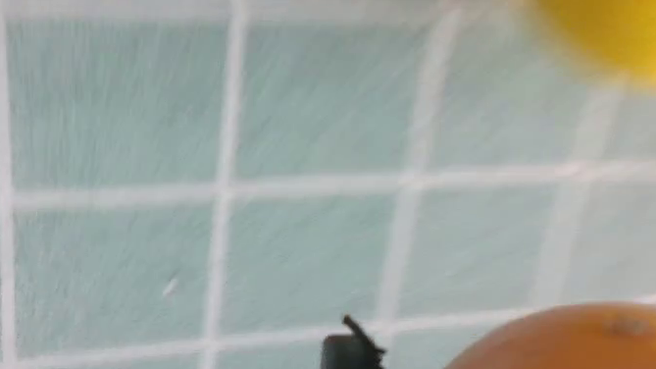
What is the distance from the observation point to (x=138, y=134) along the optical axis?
208 mm

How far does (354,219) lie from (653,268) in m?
0.116

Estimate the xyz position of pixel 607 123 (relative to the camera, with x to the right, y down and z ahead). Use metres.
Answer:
(0.081, -0.018, 0.269)

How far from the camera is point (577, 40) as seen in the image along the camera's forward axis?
0.184 metres

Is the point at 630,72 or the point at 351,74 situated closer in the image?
the point at 630,72

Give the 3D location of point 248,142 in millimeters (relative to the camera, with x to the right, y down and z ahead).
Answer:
(-20, -10, 221)

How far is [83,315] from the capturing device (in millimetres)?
221

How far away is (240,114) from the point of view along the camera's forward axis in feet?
0.711

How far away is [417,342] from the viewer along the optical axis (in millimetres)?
272

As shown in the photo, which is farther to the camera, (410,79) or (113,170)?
(410,79)

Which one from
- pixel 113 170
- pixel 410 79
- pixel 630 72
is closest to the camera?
pixel 630 72

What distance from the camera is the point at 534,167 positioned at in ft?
0.868

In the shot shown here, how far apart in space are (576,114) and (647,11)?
87 millimetres

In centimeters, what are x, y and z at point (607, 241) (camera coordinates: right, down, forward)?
(8.7, 1.8, 28.9)

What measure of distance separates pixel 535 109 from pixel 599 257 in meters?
0.063

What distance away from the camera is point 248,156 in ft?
0.731

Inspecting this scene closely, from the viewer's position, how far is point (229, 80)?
212 mm

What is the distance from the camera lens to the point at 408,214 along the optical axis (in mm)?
252

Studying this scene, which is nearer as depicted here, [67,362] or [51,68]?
[51,68]

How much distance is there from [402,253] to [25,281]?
10.6 cm

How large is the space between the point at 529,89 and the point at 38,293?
0.142 metres

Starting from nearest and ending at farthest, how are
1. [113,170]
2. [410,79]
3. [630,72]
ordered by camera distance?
[630,72]
[113,170]
[410,79]

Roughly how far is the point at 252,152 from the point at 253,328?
0.053 metres
